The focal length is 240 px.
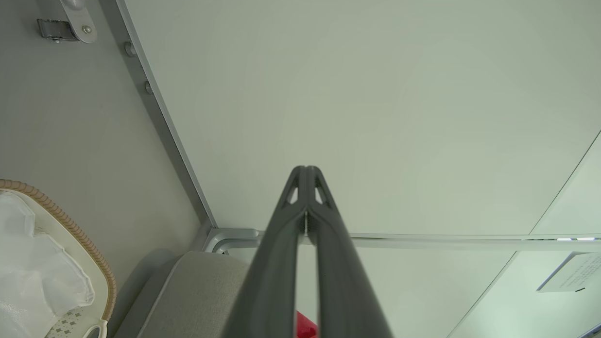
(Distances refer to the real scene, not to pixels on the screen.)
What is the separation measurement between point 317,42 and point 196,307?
2.127ft

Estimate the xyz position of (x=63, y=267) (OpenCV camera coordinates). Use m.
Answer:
(-0.376, 0.158, 0.362)

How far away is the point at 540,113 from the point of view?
52.7cm

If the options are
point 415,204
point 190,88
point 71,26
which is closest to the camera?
point 71,26

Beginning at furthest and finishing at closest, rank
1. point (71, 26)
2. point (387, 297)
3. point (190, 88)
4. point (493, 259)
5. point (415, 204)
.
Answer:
point (387, 297) → point (493, 259) → point (415, 204) → point (190, 88) → point (71, 26)

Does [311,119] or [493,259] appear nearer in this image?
[311,119]

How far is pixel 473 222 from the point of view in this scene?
0.783m

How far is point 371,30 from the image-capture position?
1.540 ft

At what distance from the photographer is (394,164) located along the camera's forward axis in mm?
671

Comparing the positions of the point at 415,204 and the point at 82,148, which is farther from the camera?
the point at 415,204

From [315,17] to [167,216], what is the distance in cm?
71.4

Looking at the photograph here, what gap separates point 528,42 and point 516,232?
0.657 metres

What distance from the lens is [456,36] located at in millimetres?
455

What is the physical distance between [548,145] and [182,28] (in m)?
0.930

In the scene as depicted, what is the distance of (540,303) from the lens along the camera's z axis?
1.053 metres

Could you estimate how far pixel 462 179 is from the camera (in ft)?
2.217

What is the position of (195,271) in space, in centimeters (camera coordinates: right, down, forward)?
(-26.8, 26.2, 61.2)

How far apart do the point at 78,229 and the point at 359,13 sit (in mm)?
610

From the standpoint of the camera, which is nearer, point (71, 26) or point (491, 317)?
point (71, 26)

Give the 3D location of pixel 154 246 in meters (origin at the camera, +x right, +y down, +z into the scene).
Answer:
(-0.431, 0.230, 0.703)

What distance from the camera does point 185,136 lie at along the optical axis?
68.2cm

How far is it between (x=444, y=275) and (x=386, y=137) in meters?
0.744

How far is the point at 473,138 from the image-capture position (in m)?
0.588
